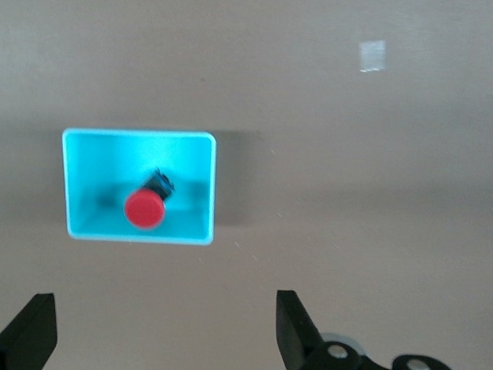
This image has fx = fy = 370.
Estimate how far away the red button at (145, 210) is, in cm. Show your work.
Real size ≈ 3.8 cm
Opposite edges: (130, 195), (159, 224)
Size in the image = √((159 − 130)² + (224 − 195)²) = 41 px
Depth = focal length × real size ÷ size in the image = 370 × 3.8 ÷ 41 = 34.3 cm
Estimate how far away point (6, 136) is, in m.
0.425
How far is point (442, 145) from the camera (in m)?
0.396
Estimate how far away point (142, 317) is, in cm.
46.4
